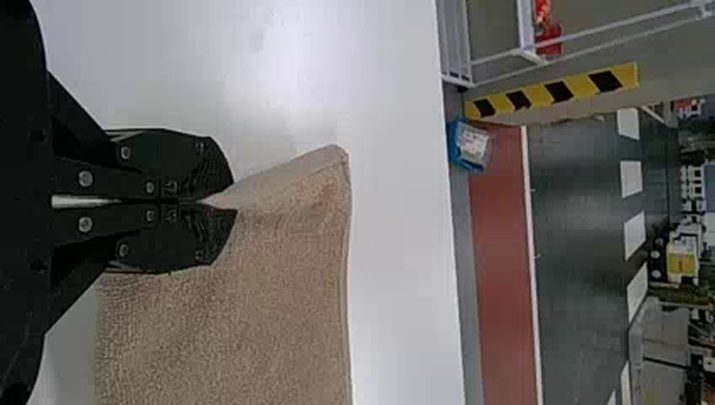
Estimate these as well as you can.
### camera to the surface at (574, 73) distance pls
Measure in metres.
1.66

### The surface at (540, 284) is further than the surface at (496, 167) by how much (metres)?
0.47

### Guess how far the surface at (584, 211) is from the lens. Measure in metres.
3.83

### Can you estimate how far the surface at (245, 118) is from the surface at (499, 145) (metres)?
2.42

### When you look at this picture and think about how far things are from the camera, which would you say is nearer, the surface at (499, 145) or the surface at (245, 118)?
surface at (245, 118)

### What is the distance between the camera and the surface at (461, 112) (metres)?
2.04

